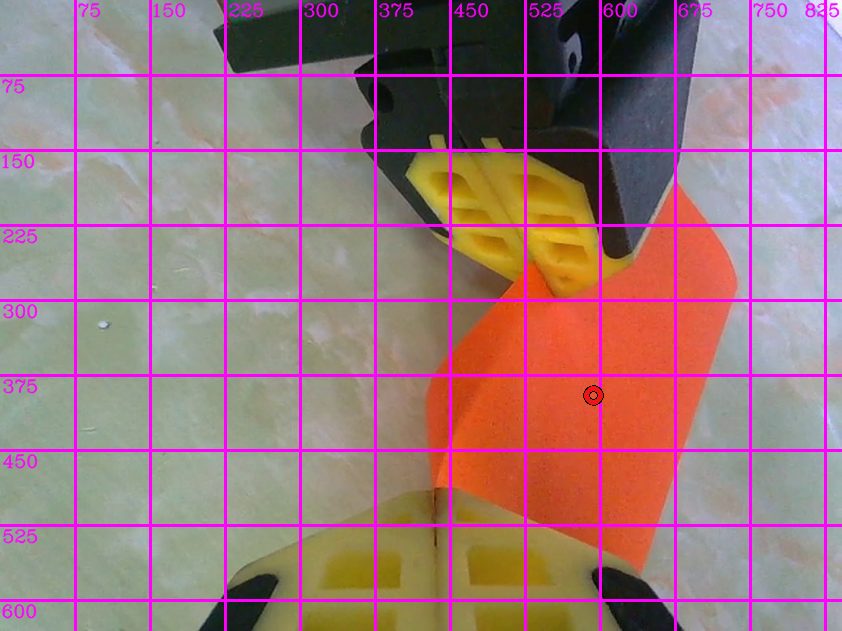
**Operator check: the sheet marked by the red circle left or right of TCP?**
right

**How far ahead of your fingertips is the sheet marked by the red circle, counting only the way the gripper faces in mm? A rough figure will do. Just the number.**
66

